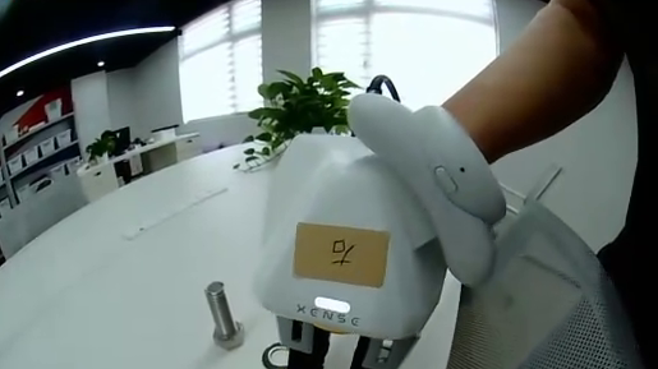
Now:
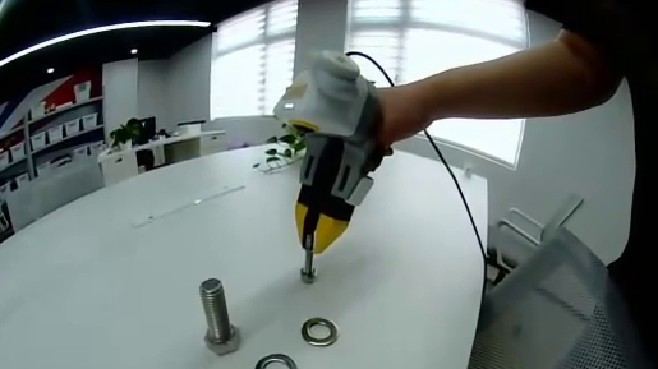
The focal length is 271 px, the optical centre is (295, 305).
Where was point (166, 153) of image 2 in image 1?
[143, 162]
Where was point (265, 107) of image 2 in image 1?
[236, 105]
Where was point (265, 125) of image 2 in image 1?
[238, 123]
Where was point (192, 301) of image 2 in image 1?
[195, 304]
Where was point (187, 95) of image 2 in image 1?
[157, 101]
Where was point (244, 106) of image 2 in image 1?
[216, 106]
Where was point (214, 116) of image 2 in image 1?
[186, 119]
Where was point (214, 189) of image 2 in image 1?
[198, 194]
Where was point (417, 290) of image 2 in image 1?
hidden
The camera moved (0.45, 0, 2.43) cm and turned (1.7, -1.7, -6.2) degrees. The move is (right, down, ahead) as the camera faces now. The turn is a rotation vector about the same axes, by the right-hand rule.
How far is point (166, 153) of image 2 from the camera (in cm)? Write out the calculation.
In image 1: (143, 162)
Lens distortion: too large to triangulate
Depth: about 258.1 cm
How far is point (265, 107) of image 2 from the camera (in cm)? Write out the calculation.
In image 1: (236, 105)
Lens distortion: too large to triangulate
Depth: about 276.0 cm
